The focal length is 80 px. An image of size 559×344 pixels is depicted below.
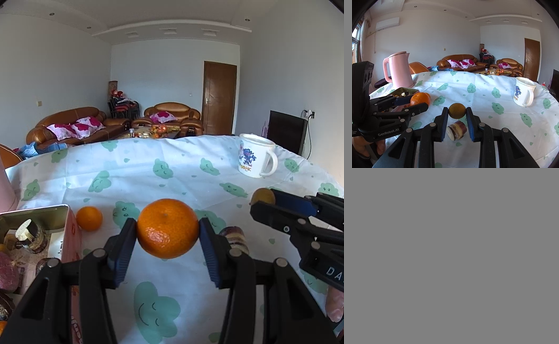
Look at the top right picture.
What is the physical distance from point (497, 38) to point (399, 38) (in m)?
4.405

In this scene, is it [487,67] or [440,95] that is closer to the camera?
[440,95]

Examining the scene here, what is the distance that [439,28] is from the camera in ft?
7.535

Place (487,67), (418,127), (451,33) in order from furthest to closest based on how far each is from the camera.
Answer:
1. (487,67)
2. (451,33)
3. (418,127)

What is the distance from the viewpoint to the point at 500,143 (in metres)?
0.054

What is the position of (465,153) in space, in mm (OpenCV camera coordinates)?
(18, 132, 120)

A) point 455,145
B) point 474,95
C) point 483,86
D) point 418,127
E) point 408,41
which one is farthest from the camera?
point 408,41

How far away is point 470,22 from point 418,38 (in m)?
2.903

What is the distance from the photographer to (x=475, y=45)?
381.7 centimetres

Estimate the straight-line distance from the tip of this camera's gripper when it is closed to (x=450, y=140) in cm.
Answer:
8.6

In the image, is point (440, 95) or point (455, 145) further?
point (440, 95)

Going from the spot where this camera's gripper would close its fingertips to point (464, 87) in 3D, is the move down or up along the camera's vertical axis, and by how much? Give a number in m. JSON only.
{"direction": "up", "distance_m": 0.045}

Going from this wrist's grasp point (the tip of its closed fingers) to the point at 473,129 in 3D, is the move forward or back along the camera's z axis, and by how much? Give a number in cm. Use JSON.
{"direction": "back", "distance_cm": 5.8}

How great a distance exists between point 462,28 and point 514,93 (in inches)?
154.30

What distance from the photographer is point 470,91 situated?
0.364 meters

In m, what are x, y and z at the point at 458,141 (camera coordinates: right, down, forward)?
(0.004, 0.117, 0.151)

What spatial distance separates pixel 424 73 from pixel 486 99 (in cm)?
41.6

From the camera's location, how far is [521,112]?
200 millimetres

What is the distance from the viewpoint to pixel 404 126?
7.9 centimetres

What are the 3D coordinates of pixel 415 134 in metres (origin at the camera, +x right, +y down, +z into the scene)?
(-0.042, 0.046, 0.064)

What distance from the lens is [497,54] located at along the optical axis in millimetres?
3553

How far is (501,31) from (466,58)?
265.6 cm

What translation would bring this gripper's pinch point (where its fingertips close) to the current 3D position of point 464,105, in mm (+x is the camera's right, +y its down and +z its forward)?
(29, 20, 145)

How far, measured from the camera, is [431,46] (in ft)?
7.879

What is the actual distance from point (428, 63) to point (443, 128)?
278.8 cm

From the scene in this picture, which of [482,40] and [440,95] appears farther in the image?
[482,40]

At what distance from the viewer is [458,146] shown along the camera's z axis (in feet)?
0.456
